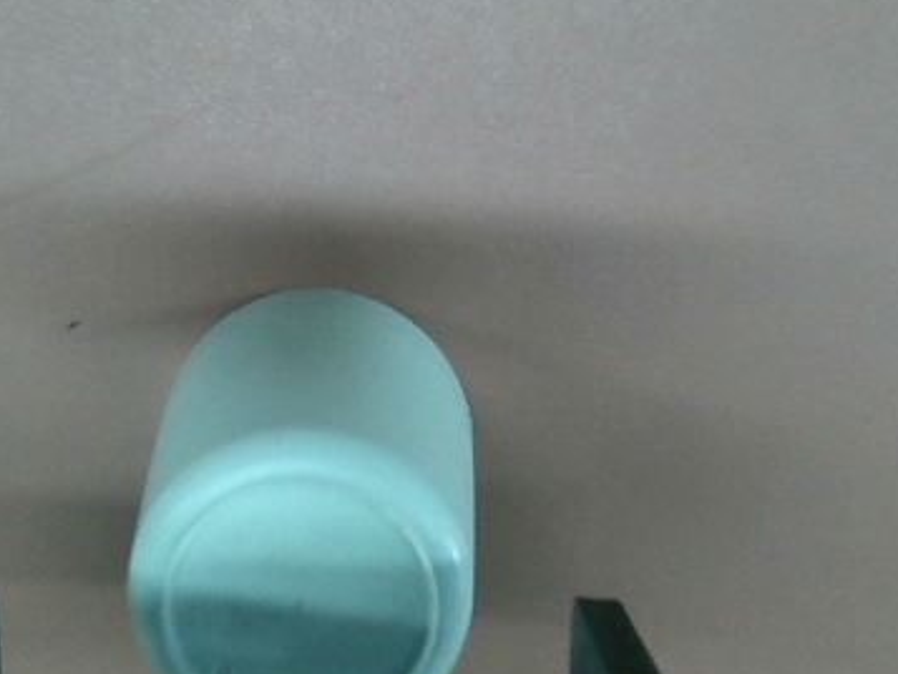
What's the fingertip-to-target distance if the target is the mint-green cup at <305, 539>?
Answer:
2.3 cm
